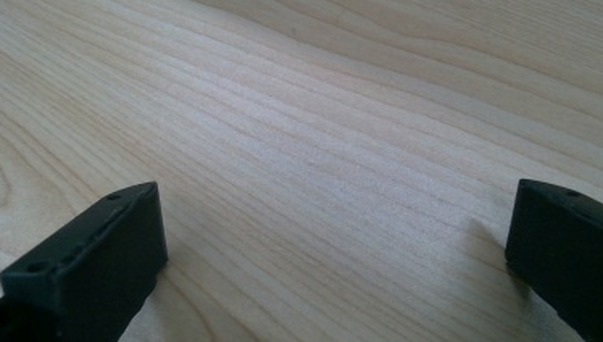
The point at (281, 128) lies at roughly 117 millimetres from the camera.
The distance from the camera to the point at (247, 196) is 107 millimetres.
The vector from the point at (247, 196) to the point at (20, 41) has a length of 112 millimetres.
Seen from the camera, the point at (134, 329) lies at a depth of 91 millimetres.
Along the camera's viewing axis, the point at (250, 18) is 138 millimetres out.
The distance between the lens and the point at (268, 125) is 117 millimetres.
